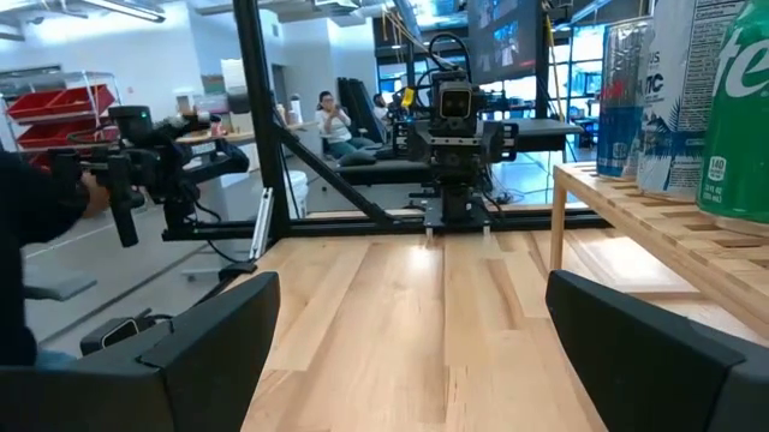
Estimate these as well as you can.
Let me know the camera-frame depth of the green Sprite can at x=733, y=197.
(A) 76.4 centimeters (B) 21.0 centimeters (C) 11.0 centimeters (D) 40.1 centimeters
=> (B) 21.0 centimeters
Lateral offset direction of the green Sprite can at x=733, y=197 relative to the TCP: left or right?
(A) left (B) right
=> (B) right
